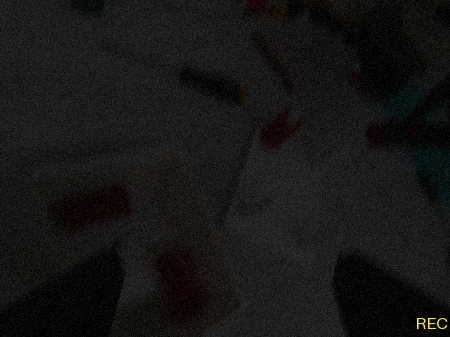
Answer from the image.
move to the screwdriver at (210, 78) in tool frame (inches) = left 1.1 / up 1.0 / forward 12.1
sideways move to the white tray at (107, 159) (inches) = left 3.7
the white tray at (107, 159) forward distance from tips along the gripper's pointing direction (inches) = 4.7
